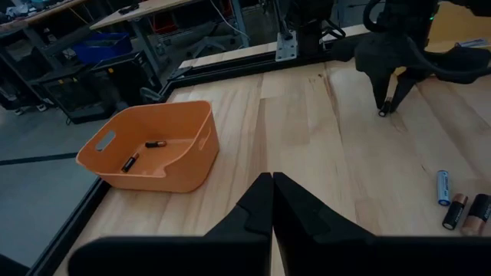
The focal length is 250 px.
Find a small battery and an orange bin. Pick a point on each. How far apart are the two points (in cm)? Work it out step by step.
Small battery: pixel (442, 176), depth ≈ 27.8 cm
Orange bin: pixel (171, 167), depth ≈ 31.6 cm
Offset across the image ≈ 31.7 cm
Depth offset = 31.6 - 27.8 = 3.8 cm
Distance = √(offset across the image² + depth offset²) = √(31.7² + 3.8²) = 31.9 cm
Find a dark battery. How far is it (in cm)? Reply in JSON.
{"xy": [456, 209], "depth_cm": 24.8}
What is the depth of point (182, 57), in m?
3.377
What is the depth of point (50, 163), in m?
2.234
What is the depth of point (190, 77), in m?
0.654
